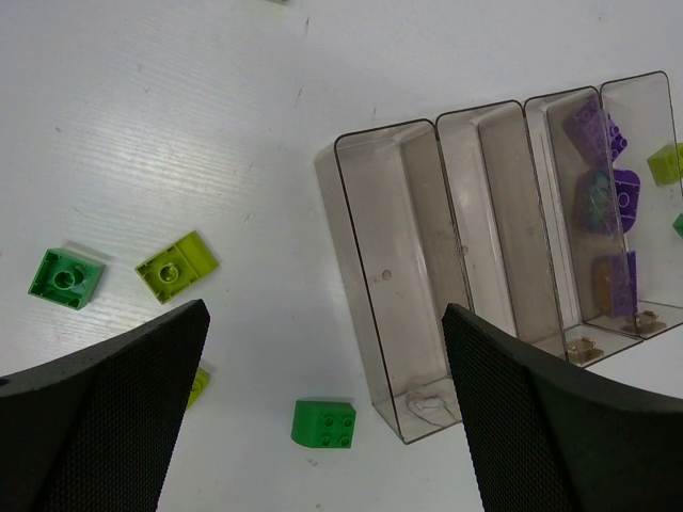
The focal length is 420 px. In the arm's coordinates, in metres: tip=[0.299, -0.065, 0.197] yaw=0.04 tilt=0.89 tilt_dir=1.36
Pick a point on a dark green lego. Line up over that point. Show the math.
Dark green lego: at (67, 276)
Going straight down, the gripper lands at: (264, 274)
Gap right in the image: about -0.134 m
Gap up in the image: about 0.000 m
Image right, in the arm's axes = (cos(yaw), sin(yaw)) = (cos(0.04), sin(0.04)) = (0.999, 0.040)
Image up, in the arm's axes = (-sin(yaw), cos(yaw)) = (-0.040, 0.999)
Move = gap right * image right + gap up * image up = -0.134 * (0.999, 0.040) + 0.000 * (-0.040, 0.999) = (-0.134, -0.005) m
Goal = tip + move = (0.299, -0.065) + (-0.134, -0.005) = (0.165, -0.070) m
Length of the move = sqrt((-0.134)^2 + (-0.005)^2) = 0.134 m
Lined up to begin with (within 0.02 m)? 0.134 >= 0.02, so no
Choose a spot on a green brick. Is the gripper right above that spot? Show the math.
Green brick: at (323, 424)
Going straight down, the gripper lands at: (264, 274)
Gap right in the image: about 0.044 m
Gap up in the image: about -0.118 m
Image right, in the arm's axes = (cos(yaw), sin(yaw)) = (cos(0.04), sin(0.04)) = (0.999, 0.040)
Image up, in the arm's axes = (-sin(yaw), cos(yaw)) = (-0.040, 0.999)
Move = gap right * image right + gap up * image up = 0.044 * (0.999, 0.040) + (-0.118) * (-0.040, 0.999) = (0.049, -0.116) m
Goal = tip + move = (0.299, -0.065) + (0.049, -0.116) = (0.348, -0.181) m
Length of the move = sqrt(0.049^2 + (-0.116)^2) = 0.126 m
Lined up (within 0.02 m)? 0.126 >= 0.02, so no
